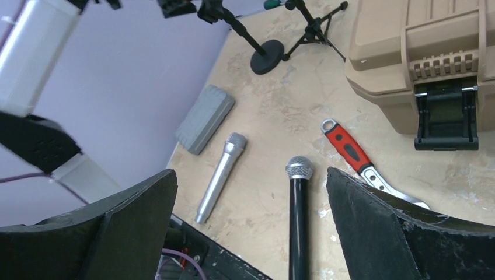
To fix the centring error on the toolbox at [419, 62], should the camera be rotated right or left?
Right

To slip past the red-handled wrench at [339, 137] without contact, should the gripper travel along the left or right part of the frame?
Left

